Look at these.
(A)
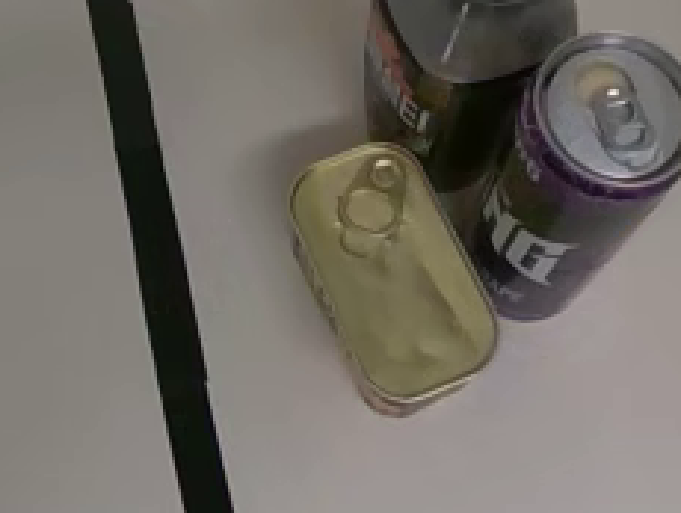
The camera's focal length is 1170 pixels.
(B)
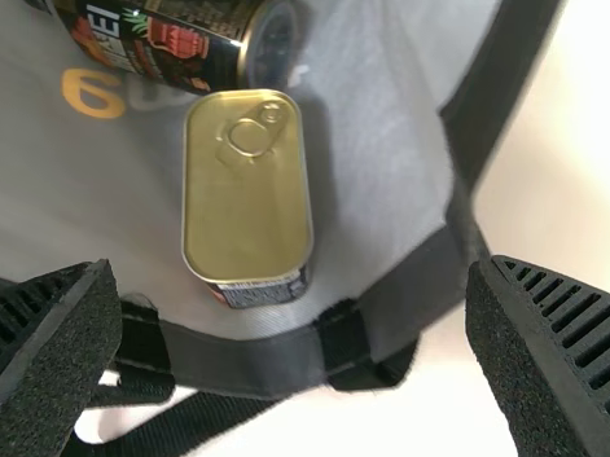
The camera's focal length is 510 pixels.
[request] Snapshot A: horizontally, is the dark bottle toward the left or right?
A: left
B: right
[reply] B: right
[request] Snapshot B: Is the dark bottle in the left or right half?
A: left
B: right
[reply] A: left
